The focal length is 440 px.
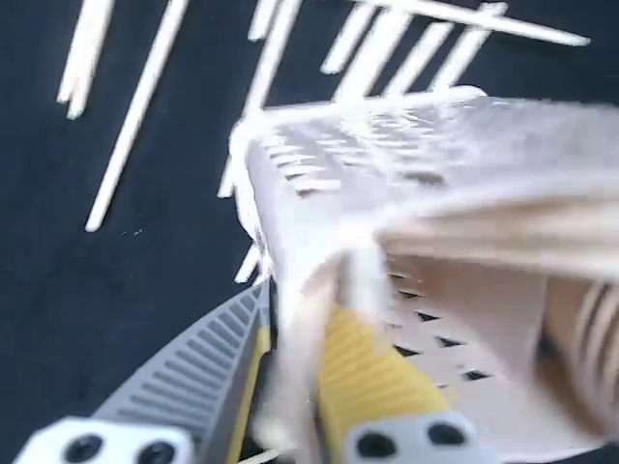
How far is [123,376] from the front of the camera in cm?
27.2

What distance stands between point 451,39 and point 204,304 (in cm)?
21.2

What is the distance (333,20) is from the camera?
246mm

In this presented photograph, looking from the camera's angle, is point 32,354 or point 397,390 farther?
point 32,354

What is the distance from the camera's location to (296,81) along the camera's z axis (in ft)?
0.819

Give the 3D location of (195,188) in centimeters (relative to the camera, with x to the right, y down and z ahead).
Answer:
(-6.0, -2.2, 25.5)

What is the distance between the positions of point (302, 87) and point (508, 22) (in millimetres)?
125

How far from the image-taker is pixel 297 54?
9.73 inches

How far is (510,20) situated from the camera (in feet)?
0.833

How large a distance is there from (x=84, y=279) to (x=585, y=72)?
0.323 metres

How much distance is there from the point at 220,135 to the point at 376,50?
101 mm

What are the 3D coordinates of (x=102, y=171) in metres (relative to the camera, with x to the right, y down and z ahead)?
(-0.111, -0.031, 0.249)

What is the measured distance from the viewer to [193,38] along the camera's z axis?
0.793ft

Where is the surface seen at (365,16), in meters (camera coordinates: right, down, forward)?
(0.037, -0.117, 0.247)

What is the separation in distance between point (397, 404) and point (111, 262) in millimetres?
217

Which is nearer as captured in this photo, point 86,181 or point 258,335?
point 258,335

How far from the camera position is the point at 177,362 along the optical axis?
0.099 m

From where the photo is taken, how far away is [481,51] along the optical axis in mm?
257

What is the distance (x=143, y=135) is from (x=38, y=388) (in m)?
0.168

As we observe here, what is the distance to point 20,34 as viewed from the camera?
23.4 centimetres

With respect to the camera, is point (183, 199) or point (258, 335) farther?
point (183, 199)
